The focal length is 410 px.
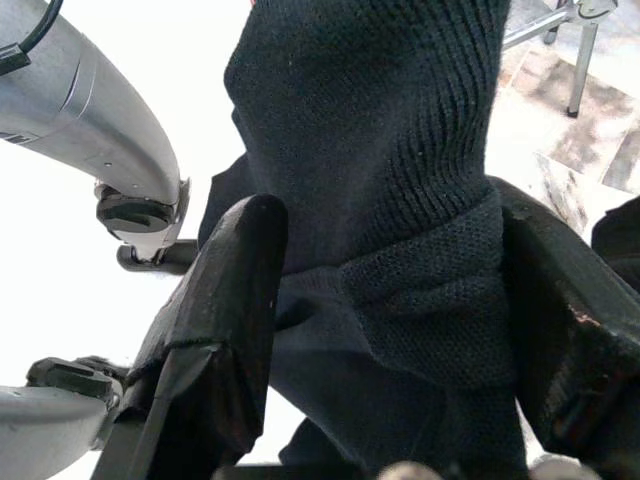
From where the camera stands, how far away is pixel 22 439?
0.292 meters

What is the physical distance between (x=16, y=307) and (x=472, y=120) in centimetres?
84.5

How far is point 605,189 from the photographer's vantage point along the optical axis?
0.947 meters

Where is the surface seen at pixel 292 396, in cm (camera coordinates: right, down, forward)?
(-1.0, 5.5, 13.6)

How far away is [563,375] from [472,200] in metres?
0.030

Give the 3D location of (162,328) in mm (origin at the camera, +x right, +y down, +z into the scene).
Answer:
(-25, 15, 63)

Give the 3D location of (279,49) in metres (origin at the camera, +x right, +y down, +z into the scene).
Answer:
(-0.008, -0.036, 0.078)

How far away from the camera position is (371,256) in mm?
74

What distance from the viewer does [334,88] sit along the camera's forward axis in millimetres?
74

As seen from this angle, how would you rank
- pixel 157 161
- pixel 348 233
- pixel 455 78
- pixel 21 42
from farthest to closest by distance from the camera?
pixel 157 161
pixel 21 42
pixel 348 233
pixel 455 78

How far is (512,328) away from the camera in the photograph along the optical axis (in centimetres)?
7.1

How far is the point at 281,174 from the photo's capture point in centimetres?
10.1

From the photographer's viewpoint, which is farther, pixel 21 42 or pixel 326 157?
pixel 21 42

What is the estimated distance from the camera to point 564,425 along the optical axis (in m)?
0.061

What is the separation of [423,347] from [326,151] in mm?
43

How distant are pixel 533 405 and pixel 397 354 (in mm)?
24

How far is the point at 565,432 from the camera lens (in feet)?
0.201

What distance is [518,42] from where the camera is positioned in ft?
2.642

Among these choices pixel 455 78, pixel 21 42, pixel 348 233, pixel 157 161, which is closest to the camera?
pixel 455 78

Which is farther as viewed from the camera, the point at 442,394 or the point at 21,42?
the point at 21,42

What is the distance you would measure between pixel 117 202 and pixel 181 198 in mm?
70

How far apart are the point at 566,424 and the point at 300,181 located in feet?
0.226

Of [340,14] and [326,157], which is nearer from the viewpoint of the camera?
[340,14]
